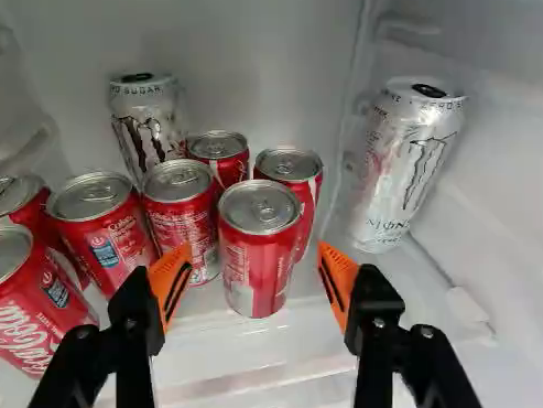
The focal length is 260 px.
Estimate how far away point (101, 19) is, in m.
0.264
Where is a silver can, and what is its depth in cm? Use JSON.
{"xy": [145, 126], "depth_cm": 21.7}
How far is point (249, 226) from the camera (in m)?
0.160
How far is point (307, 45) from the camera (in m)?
0.308
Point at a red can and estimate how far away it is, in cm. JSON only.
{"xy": [259, 253], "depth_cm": 16.3}
